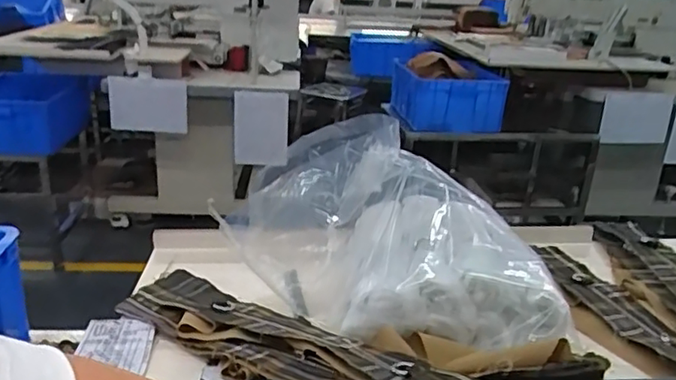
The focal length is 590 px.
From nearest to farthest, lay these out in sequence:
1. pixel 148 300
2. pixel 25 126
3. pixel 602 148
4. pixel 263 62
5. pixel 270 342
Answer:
pixel 270 342 → pixel 148 300 → pixel 25 126 → pixel 263 62 → pixel 602 148

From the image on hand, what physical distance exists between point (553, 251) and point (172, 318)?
19.43 inches

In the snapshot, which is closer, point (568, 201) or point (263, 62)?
point (263, 62)

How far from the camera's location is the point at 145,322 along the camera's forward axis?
1.985ft

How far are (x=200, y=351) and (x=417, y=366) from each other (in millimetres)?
206

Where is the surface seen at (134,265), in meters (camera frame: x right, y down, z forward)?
(-0.799, 0.296, 2.327)

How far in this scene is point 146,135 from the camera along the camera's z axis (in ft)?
7.183

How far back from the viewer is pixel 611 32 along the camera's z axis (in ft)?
8.415

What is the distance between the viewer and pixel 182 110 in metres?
2.090

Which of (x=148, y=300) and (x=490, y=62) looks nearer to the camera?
(x=148, y=300)

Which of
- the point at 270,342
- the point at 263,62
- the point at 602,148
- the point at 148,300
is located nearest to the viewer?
the point at 270,342

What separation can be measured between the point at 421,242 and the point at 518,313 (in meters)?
0.128

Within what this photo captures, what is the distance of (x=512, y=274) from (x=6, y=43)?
82.58 inches

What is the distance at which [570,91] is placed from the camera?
105.24 inches

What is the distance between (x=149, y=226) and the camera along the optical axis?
248.4 centimetres

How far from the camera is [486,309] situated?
22.66 inches

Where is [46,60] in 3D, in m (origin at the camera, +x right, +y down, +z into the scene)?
(-1.067, -0.475, 2.178)

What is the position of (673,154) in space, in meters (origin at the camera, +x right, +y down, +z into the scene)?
(1.382, -0.147, 2.447)

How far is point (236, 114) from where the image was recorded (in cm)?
224.9

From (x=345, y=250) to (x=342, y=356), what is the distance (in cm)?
25.1

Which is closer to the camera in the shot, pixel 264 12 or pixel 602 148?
pixel 264 12

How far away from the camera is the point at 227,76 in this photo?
223.5 cm

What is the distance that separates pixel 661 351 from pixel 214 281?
47.9 centimetres
